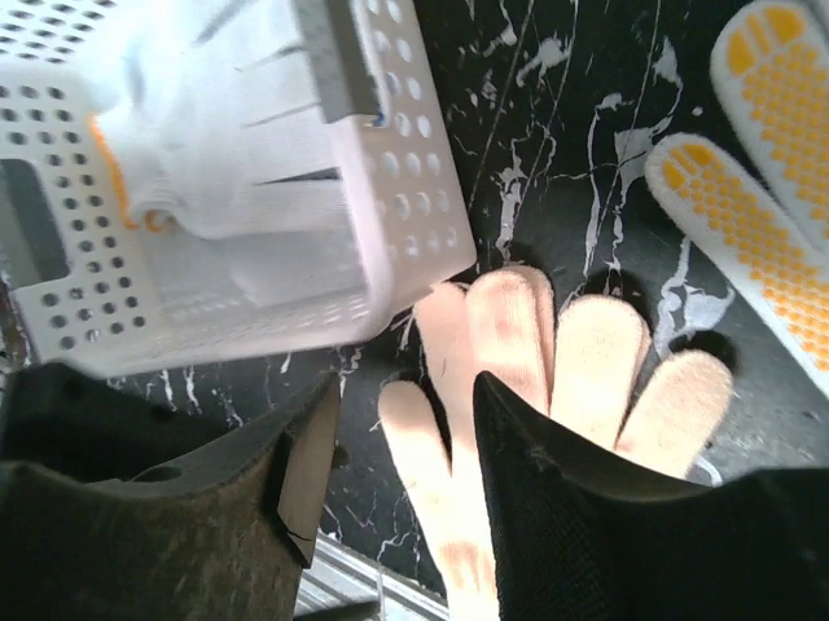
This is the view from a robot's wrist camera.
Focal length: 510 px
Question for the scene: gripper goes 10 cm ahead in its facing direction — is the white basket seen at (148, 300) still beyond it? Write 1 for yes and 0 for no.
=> 1
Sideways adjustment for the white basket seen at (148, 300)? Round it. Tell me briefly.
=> 19 cm to the left, more or less.
